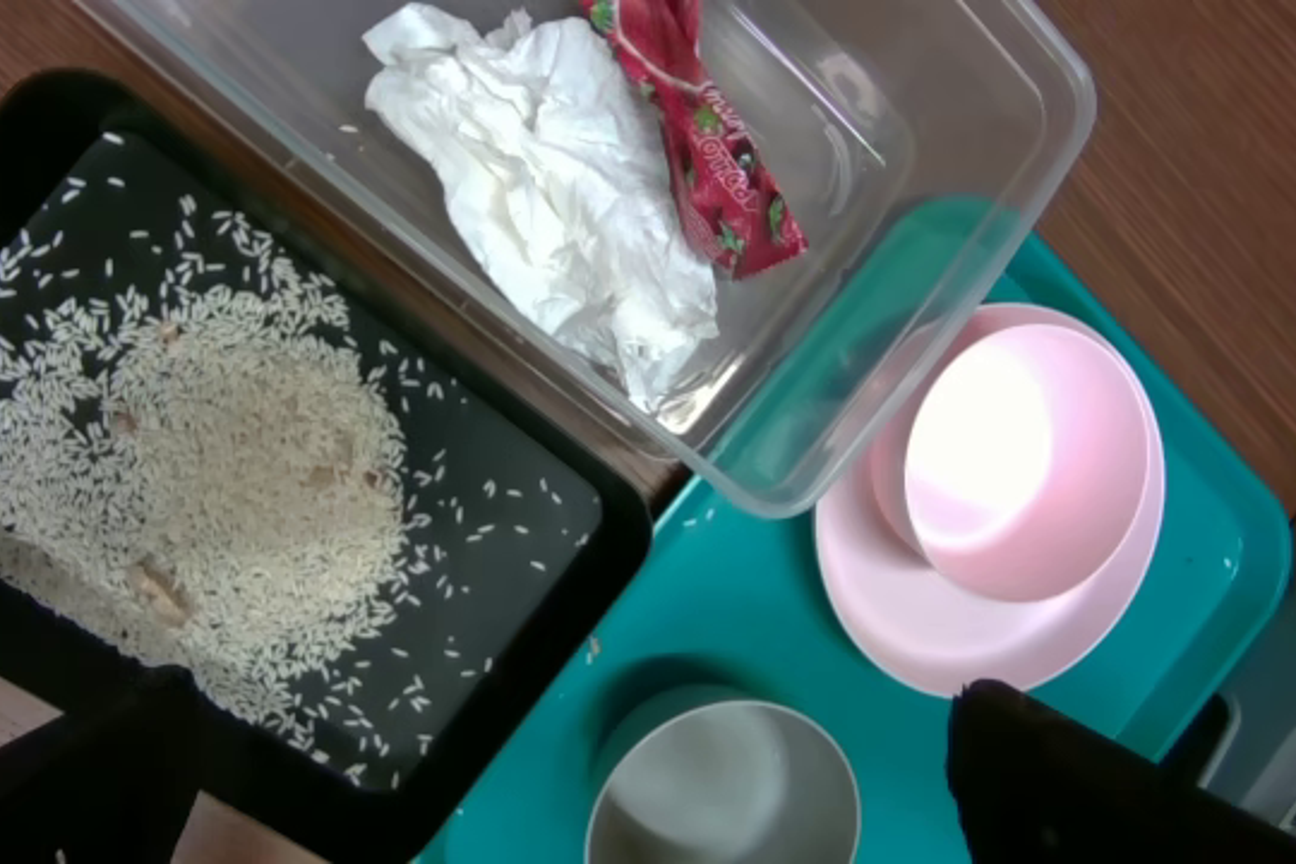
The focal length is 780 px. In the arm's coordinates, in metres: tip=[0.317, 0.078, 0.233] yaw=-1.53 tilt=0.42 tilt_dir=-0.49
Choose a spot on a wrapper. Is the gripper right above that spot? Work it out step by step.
Wrapper: pixel (711, 145)
Spot straight below the gripper: (452, 459)
Gap right in the picture ~ 0.089 m
Gap up in the picture ~ 0.120 m
Picture right, in the arm's axes = (cos(yaw), sin(yaw)) = (cos(-1.53), sin(-1.53)) = (0.041, -0.999)
Picture up, in the arm's axes = (-sin(yaw), cos(yaw)) = (0.999, 0.041)
Move = gap right * picture right + gap up * picture up = 0.089 * (0.041, -0.999) + 0.120 * (0.999, 0.041) = (0.124, -0.084) m
Target = tip + move = (0.317, 0.078) + (0.124, -0.084) = (0.441, -0.006) m
Distance to move = sqrt(0.124**2 + (-0.084)**2) = 0.150 m
Lined up (within 0.02 m)? 0.150 >= 0.02, so no
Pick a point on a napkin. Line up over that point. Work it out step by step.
Napkin: pixel (531, 169)
Spot straight below the gripper: (452, 459)
Gap right in the picture ~ 0.028 m
Gap up in the picture ~ 0.113 m
Picture right, in the arm's axes = (cos(yaw), sin(yaw)) = (cos(-1.53), sin(-1.53)) = (0.041, -0.999)
Picture up, in the arm's axes = (-sin(yaw), cos(yaw)) = (0.999, 0.041)
Move = gap right * picture right + gap up * picture up = 0.028 * (0.041, -0.999) + 0.113 * (0.999, 0.041) = (0.114, -0.023) m
Target = tip + move = (0.317, 0.078) + (0.114, -0.023) = (0.431, 0.055) m
Distance to move = sqrt(0.114**2 + (-0.023)**2) = 0.116 m
Lined up before the move (within 0.02 m)? 0.116 >= 0.02, so no
